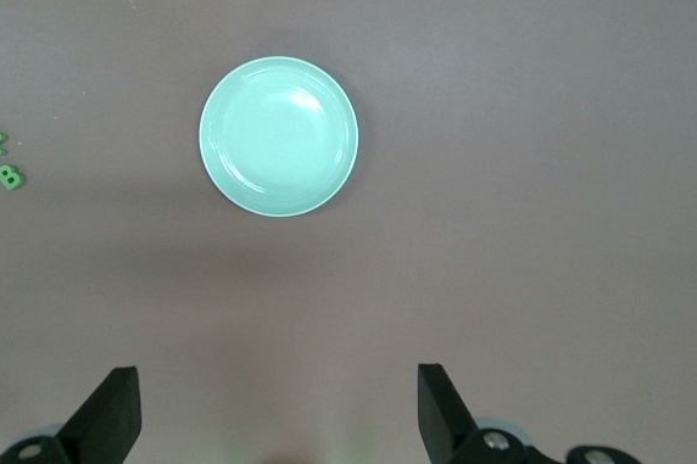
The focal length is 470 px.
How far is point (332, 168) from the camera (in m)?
0.60
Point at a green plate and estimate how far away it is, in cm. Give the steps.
Location: (278, 129)
Endpoints: (278, 57), (278, 216)
Size in the image = 216 - 57 = 159 px
True size ~ 19.6 cm
Depth = focal length * true size / size in the image = 470 * 19.6 / 159 = 57.9 cm
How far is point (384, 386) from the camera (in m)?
0.67
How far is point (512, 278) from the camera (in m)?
0.63
